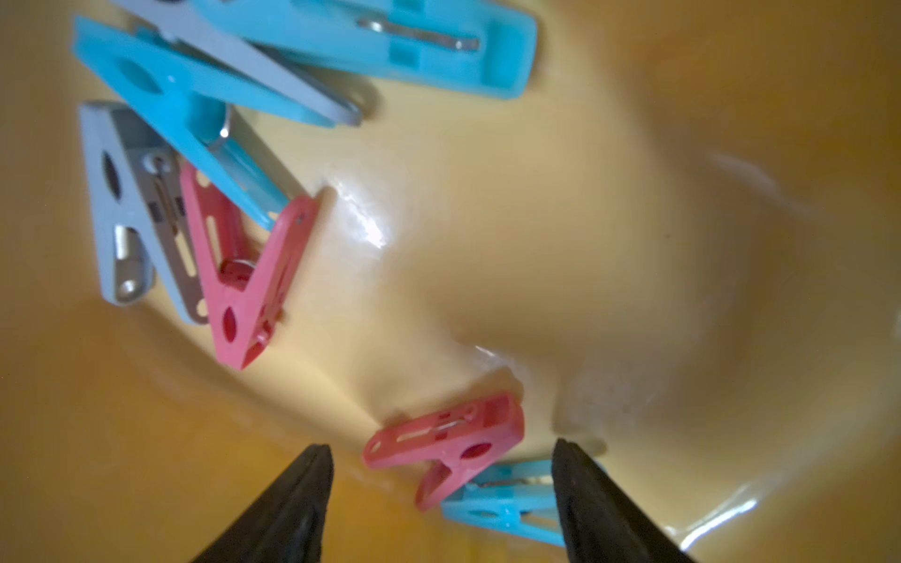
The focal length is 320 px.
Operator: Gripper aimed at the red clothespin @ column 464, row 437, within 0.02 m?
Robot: Yes
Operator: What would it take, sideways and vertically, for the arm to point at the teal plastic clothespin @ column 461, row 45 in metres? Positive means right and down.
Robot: [+0.003, -0.098]
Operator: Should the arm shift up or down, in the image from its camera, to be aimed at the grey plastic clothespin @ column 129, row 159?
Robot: up
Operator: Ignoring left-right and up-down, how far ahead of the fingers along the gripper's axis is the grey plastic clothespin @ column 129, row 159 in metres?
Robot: 0.017
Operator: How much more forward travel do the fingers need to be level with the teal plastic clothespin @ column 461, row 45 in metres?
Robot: 0.008
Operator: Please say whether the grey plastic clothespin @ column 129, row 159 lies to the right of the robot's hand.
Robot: No
